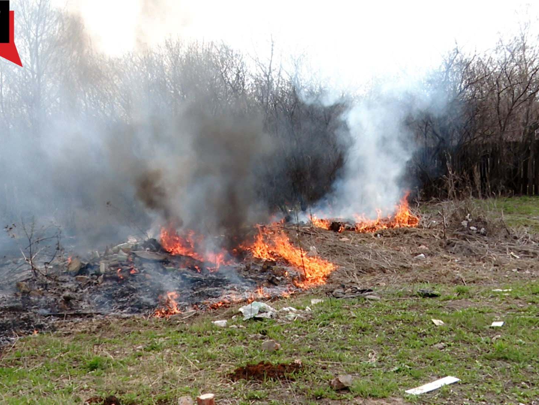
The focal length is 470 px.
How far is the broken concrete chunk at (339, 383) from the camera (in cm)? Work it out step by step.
Edges: (330, 382), (352, 382)
True span ≈ 17.3 cm
Span in the image = 352 − 330 = 22 px
Depth = focal length × true span / span in the image = 470 × 17.3 / 22 = 369.6 cm
